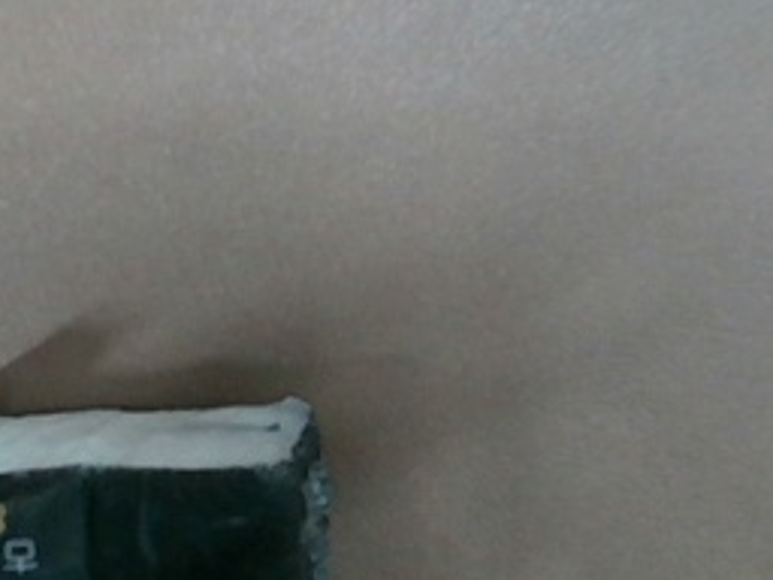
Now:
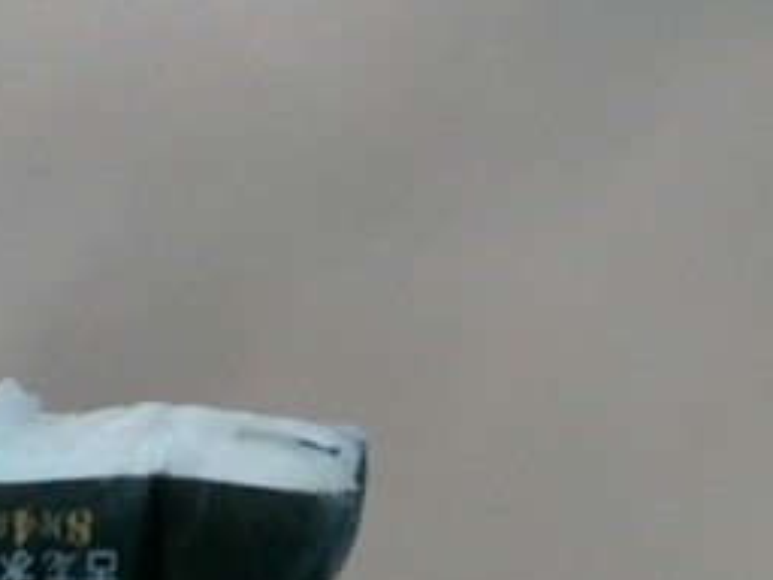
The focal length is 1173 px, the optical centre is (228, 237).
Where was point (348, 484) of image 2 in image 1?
moved
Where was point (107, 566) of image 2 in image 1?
moved
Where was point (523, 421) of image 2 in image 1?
out of view
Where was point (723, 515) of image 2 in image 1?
out of view
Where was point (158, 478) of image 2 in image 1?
moved
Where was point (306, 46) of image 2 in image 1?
out of view
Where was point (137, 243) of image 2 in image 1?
out of view
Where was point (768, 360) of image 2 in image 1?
out of view
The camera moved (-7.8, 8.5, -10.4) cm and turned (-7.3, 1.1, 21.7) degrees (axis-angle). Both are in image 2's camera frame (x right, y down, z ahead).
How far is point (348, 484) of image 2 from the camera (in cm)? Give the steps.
Match in image 1: it moved, so can't triangulate
Depth ≈ 11.5 cm
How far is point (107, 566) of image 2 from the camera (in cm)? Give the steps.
Match in image 1: it moved, so can't triangulate
Depth ≈ 11.3 cm
